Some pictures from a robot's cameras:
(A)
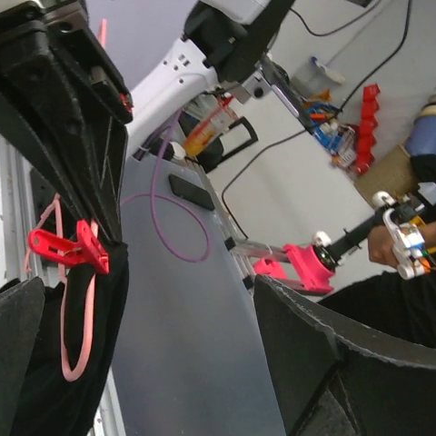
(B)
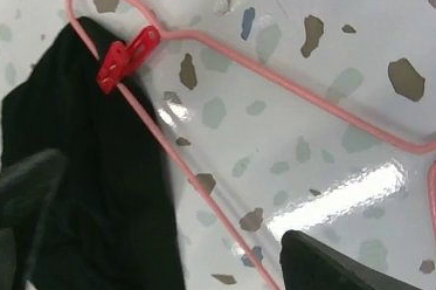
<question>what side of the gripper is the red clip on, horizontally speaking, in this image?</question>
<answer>left</answer>
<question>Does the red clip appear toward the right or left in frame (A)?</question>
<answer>left</answer>
